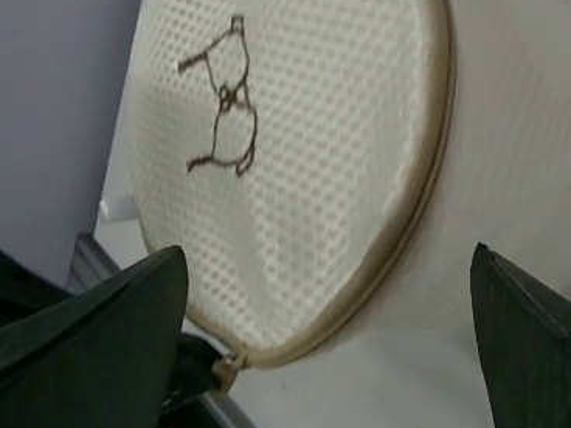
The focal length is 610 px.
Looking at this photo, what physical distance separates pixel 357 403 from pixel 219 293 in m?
0.208

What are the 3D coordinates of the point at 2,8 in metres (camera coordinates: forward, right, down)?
(0.665, -0.298, -0.218)

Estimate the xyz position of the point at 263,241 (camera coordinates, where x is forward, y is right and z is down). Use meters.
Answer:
(0.196, -0.007, 0.008)

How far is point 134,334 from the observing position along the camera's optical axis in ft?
0.389

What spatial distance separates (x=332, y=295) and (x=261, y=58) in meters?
0.080

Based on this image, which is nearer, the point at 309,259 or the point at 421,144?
the point at 421,144

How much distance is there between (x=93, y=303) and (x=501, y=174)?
114 mm

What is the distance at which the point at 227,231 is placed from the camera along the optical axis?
8.32 inches

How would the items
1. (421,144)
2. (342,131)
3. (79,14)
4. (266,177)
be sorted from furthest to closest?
(79,14) > (266,177) > (342,131) > (421,144)

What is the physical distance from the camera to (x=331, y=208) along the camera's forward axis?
0.565 ft

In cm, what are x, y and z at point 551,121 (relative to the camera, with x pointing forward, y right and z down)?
(18.0, 8.2, -2.9)

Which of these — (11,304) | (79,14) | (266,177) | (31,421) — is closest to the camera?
(31,421)

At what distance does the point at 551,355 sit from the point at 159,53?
0.197 meters

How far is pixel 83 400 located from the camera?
98 mm

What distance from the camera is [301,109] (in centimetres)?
18.2

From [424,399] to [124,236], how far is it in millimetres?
448

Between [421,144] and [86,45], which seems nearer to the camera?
[421,144]

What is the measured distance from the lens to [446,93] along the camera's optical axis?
14.7 cm

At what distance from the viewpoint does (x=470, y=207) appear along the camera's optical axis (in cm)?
16.4

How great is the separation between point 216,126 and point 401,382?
0.696 ft

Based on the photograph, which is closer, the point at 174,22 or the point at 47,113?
the point at 174,22

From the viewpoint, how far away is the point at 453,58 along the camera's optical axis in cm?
14.7

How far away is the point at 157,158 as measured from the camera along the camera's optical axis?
0.809 feet
